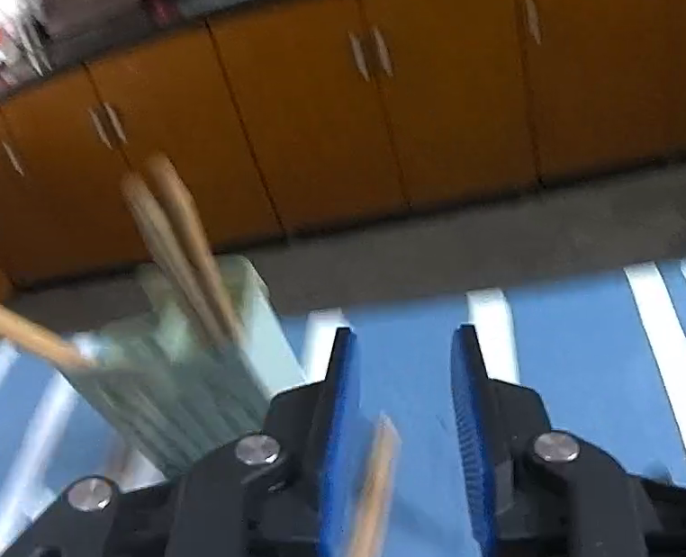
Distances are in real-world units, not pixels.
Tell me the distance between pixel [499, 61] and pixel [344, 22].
0.404 meters
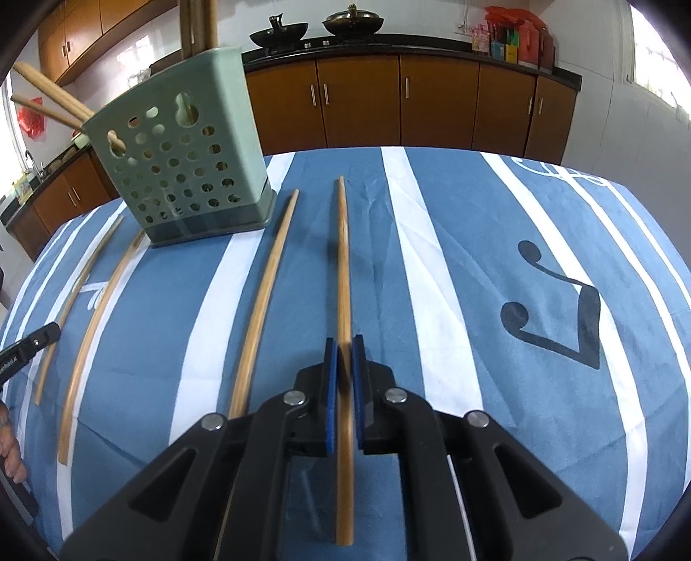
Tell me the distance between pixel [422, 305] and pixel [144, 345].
0.183 meters
